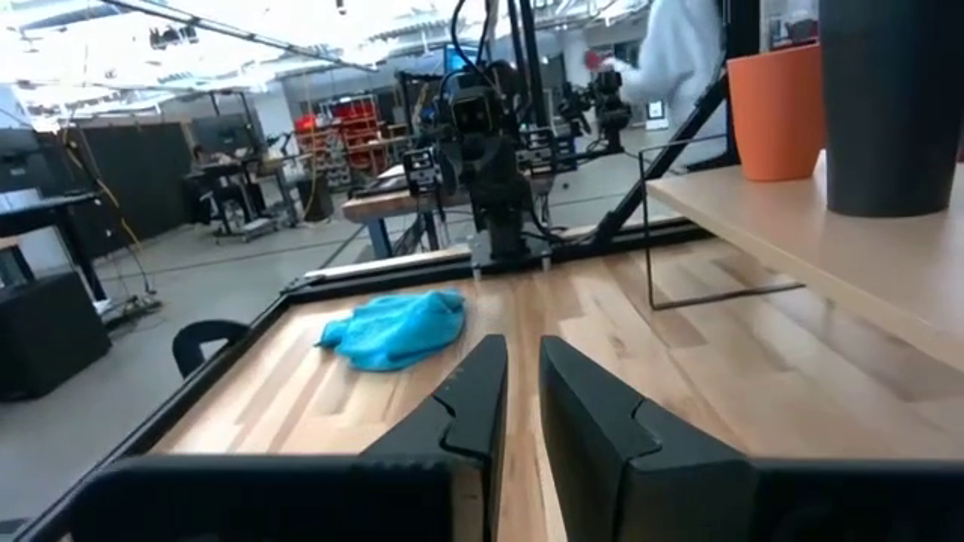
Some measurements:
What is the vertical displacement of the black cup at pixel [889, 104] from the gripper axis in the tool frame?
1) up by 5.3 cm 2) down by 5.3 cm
1)
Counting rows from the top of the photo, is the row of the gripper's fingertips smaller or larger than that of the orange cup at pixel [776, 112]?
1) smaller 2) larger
2)
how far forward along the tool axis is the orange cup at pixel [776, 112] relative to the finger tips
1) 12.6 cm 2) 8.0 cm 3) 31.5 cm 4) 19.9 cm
3)
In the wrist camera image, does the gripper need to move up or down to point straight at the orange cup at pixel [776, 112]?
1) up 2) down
1)
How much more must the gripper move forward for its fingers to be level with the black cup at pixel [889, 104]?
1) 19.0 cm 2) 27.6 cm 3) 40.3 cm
1)
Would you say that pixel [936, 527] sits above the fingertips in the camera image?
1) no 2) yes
1)
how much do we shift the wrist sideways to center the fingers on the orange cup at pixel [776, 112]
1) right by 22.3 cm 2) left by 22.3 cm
1)
